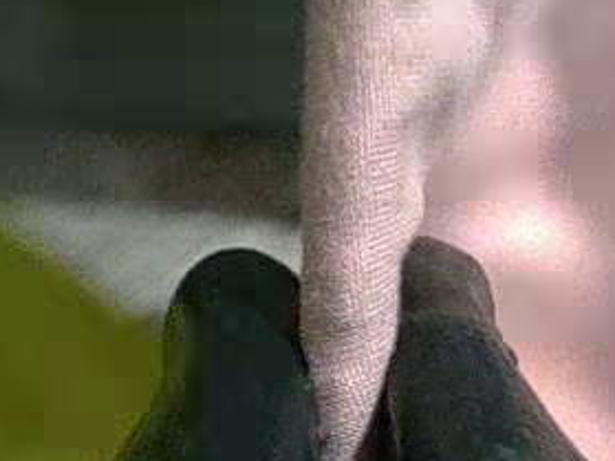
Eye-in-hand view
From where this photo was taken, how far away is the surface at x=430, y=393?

6.8 centimetres

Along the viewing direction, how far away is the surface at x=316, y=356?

7.0 centimetres

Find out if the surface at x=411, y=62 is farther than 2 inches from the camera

yes

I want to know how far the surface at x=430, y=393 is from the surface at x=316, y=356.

0.9 centimetres

